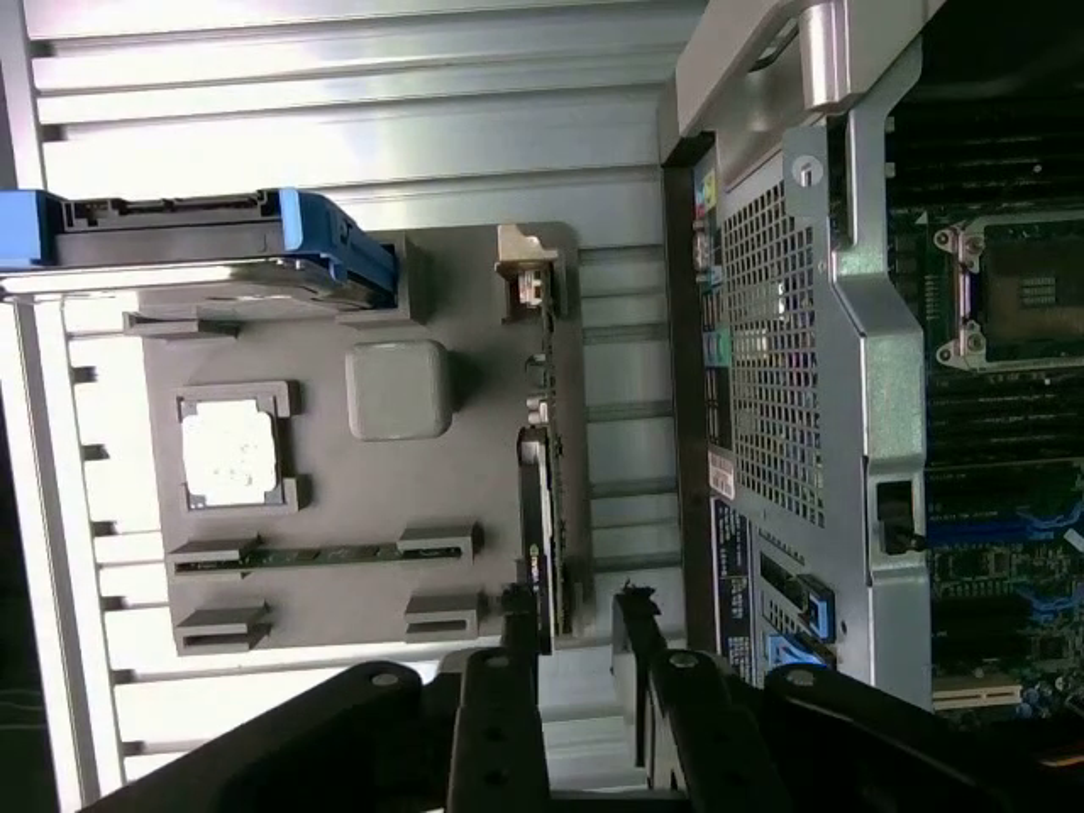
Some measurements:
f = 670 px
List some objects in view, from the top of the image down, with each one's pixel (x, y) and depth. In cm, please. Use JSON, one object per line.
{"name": "CPU processor", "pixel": [231, 434], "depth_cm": 32.0}
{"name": "metal computer case", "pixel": [820, 470], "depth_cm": 20.2}

